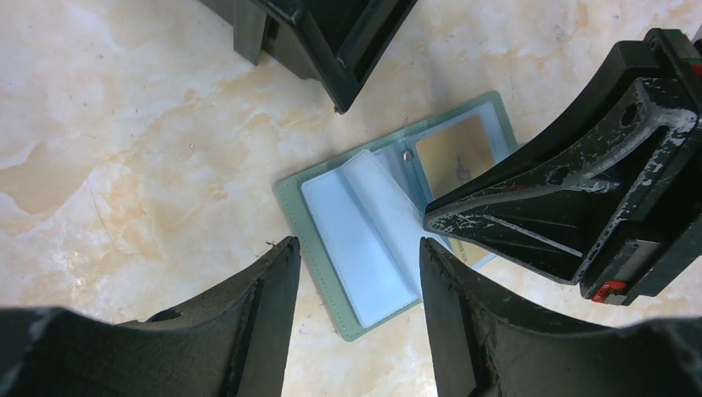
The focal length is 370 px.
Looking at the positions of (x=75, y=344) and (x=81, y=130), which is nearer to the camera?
(x=75, y=344)

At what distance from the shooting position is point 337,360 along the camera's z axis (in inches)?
8.70

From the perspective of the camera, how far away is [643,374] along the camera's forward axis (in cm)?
3.6

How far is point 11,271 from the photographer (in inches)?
6.75

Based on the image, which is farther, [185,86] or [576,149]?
[185,86]

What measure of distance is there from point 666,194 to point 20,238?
10.64 inches

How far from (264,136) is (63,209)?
0.101 meters

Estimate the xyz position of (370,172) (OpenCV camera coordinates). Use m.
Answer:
(0.011, -0.015, 0.210)

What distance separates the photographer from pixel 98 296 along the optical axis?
0.597 ft

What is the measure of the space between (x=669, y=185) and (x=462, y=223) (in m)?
0.088

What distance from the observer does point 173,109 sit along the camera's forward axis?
187 mm

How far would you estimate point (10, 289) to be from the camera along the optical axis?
0.563 ft

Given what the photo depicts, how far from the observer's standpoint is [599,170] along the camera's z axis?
0.127m

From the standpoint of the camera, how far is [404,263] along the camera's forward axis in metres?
0.218

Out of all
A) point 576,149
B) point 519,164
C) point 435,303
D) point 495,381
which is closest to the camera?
point 495,381

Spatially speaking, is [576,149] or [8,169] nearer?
[576,149]

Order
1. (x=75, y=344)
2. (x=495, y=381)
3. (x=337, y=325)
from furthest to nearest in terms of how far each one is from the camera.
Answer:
(x=337, y=325) > (x=495, y=381) > (x=75, y=344)

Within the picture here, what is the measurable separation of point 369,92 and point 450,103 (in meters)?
0.055

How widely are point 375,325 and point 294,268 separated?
107mm

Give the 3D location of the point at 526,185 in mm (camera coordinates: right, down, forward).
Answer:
(75, -6, 155)

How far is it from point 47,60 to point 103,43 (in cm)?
2.4

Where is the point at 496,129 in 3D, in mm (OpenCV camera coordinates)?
(97, -46, 243)

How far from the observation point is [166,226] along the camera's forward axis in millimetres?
189
